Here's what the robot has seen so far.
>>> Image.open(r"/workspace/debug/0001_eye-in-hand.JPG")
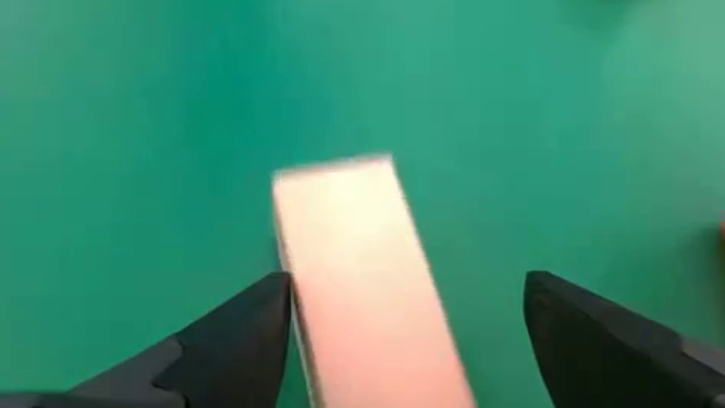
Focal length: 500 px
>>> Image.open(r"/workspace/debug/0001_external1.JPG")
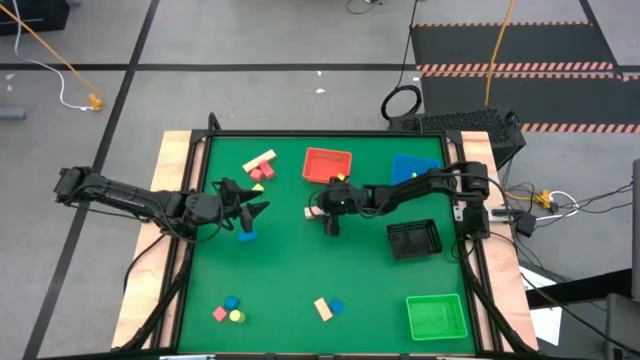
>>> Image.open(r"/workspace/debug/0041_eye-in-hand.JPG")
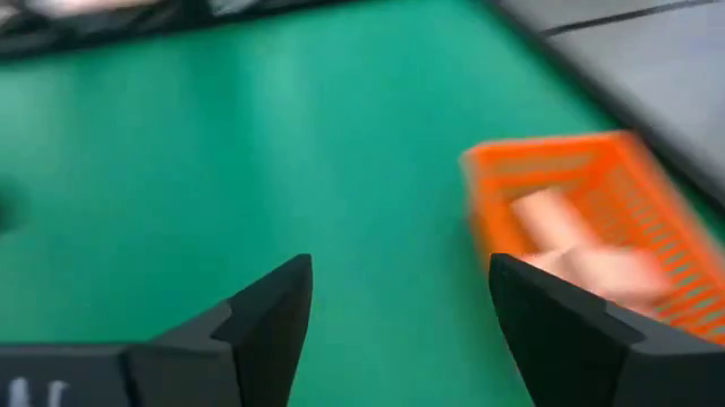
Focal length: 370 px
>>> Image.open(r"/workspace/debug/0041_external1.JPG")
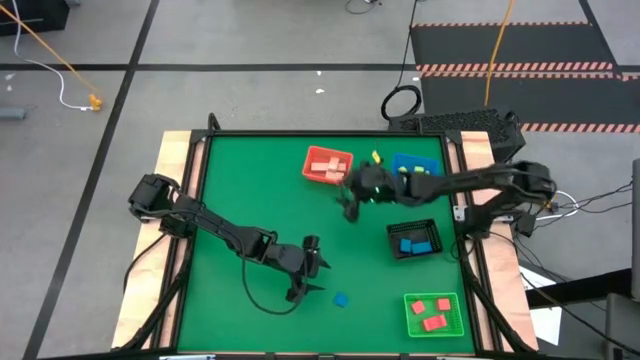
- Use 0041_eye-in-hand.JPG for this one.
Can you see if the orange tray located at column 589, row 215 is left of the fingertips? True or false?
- False.
